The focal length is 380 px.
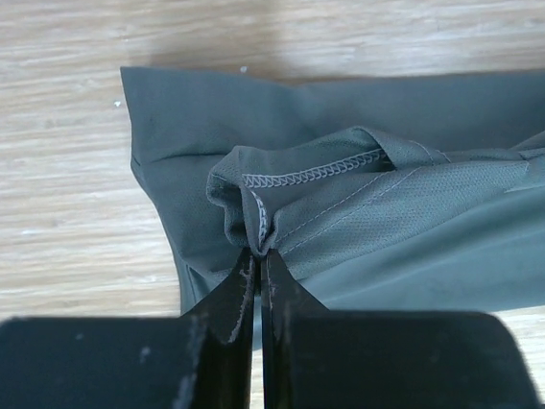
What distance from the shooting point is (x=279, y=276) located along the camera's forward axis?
0.108 m

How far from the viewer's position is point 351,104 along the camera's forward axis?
23.3cm

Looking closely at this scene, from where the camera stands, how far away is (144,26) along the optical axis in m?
0.217

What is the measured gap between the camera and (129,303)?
0.290 metres

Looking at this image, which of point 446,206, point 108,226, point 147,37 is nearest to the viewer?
point 446,206

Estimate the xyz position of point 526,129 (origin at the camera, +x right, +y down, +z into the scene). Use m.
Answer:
(0.162, -0.048, 0.239)

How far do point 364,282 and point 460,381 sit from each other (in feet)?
0.831

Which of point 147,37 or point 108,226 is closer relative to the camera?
point 147,37

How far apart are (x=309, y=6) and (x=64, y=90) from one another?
0.156 metres

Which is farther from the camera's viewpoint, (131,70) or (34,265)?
(34,265)

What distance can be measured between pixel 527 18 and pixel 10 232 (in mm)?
363

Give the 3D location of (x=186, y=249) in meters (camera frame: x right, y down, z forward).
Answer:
(-0.053, 0.028, 0.233)

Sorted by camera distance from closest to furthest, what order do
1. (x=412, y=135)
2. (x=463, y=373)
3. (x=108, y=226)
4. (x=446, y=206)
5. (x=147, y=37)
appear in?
(x=463, y=373) → (x=446, y=206) → (x=147, y=37) → (x=412, y=135) → (x=108, y=226)

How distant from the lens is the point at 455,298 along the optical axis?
28.8cm

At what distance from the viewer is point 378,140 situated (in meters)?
0.204

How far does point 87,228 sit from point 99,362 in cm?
26.2

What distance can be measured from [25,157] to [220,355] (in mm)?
258

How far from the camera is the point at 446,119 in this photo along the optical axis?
239mm

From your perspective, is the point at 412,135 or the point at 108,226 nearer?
the point at 412,135

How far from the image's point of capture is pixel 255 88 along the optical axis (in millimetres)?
225

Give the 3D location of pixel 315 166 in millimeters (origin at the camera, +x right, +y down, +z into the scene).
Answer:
(24, -21, 211)

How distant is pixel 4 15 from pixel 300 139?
0.185 metres

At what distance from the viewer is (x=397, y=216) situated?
19.3 centimetres
